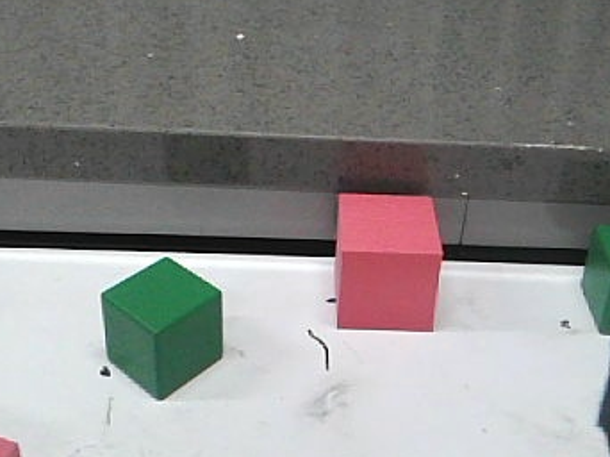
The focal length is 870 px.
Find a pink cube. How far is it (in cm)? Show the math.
Location: (387, 263)
Opposite edges: (385, 329), (391, 195)
Size in pixels = √((391 - 385)² + (329 - 195)²) = 134 px
Physical size ≈ 8.2 cm
Depth = focal length × physical size / size in pixels = 870 × 8.2 / 134 = 53.2 cm
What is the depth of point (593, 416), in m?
0.484
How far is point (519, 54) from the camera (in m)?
0.669
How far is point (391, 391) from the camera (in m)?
0.495
